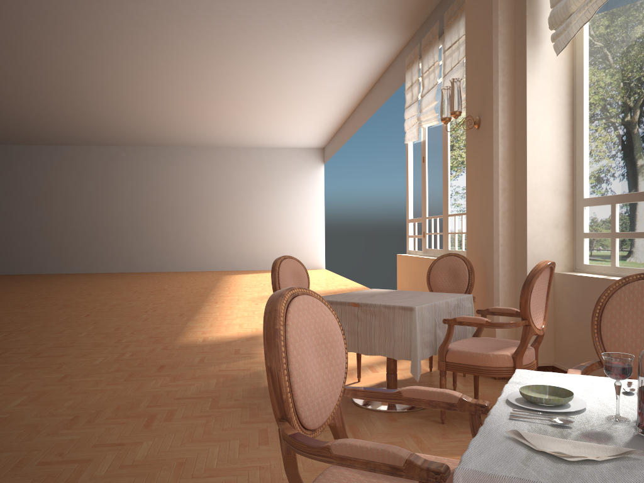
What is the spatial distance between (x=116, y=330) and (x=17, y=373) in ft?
6.77

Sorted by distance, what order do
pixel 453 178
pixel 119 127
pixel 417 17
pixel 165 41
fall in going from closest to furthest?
1. pixel 453 178
2. pixel 417 17
3. pixel 165 41
4. pixel 119 127

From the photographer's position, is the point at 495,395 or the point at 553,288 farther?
the point at 553,288

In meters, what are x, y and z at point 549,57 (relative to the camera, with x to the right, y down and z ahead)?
(1.60, -1.34, 3.92)

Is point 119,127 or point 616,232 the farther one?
point 119,127

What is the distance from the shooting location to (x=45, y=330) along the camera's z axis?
21.5 feet

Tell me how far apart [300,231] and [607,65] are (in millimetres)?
15010

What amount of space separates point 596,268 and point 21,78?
10251 millimetres

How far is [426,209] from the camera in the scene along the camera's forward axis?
7.33 metres

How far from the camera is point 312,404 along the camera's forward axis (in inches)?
57.1

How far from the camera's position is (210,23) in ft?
25.0

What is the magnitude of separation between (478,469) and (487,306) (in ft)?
11.4

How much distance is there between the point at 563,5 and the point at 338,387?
325 cm

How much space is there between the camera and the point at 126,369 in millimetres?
4562

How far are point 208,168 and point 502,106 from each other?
583 inches

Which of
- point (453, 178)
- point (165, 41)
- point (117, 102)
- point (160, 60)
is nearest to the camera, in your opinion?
point (453, 178)

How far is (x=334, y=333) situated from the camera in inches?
62.9

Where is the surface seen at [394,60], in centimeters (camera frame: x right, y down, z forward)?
(120, -313, 928)

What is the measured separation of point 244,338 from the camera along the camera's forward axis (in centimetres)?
593

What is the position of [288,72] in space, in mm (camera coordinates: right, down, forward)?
(-597, -3129, 9898)

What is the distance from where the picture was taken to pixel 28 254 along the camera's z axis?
683 inches

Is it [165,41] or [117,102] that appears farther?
[117,102]

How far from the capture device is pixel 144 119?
44.9 ft
